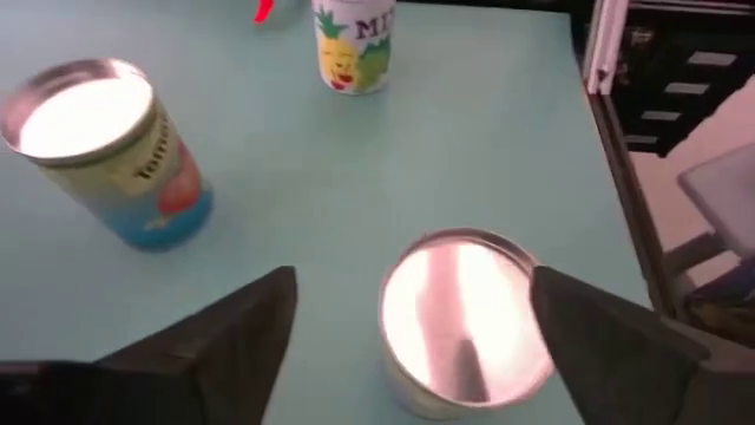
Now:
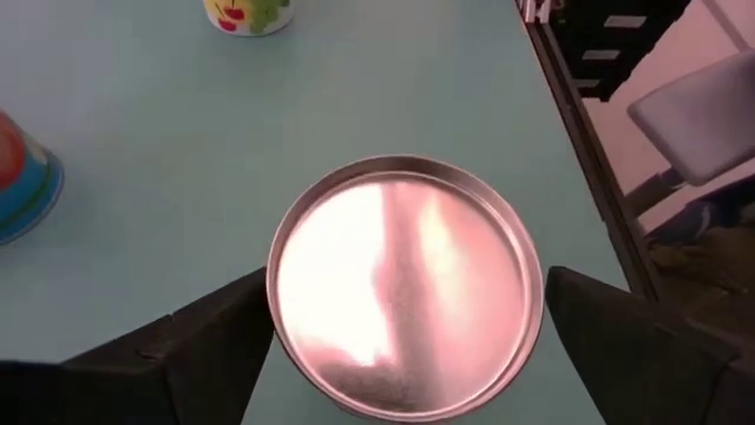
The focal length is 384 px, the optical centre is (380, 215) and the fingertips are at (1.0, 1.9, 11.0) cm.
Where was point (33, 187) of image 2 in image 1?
[201, 208]
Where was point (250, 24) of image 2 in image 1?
[356, 85]
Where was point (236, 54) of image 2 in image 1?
[342, 110]
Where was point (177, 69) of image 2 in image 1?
[297, 119]
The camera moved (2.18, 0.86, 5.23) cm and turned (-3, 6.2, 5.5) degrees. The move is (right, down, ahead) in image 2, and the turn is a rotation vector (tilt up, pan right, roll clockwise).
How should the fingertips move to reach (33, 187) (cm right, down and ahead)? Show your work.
In image 1: (201, 208)
Lens distortion: small
With the camera's turn undone = (201, 208) rotated by (3, -6.2, -5.5) degrees = (146, 207)
Parallax in x = 146 - 33 = 113 px
Pixels from centre = 146 - 380 = -234 px
Depth = (focal length * move right - pixels from centre * move ahead) / parallax = (384 * 2.18 - (-234) * 5.23) / 113 = (837.12 - (-1223.82)) / 113 = 2060.94 / 113 = 18.2 cm
Right of the camera: about -16.7 cm
Down from the camera: about -1.4 cm
From the fingertips = (right, down, depth) - fingertips = (-16.7, -1.4, 18.2) - (1.0, 1.9, 11.0) = (-17.7, -3.3, 7.2) cm
Is that point where the fingertips would close? no
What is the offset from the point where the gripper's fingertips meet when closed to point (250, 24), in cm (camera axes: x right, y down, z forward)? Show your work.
In image 1: (356, 85)
Lens distortion: small
With the camera's turn undone = (356, 85) rotated by (3, -6.2, -5.5) degrees = (299, 65)
Parallax in x = 299 - 250 = 49 px
Pixels from centre = 299 - 380 = -81 px
Depth = (focal length * move right - pixels from centre * move ahead) / parallax = (384 * 2.18 - (-81) * 5.23) / 49 = (837.12 - (-423.63)) / 49 = 1260.75 / 49 = 25.7 cm
Right of the camera: about -8.8 cm
Down from the camera: about -13.0 cm
From the fingertips = (right, down, depth) - fingertips = (-8.8, -13.0, 25.7) - (1.0, 1.9, 11.0) = (-9.8, -14.9, 14.7) cm
Is that point where the fingertips would close? no
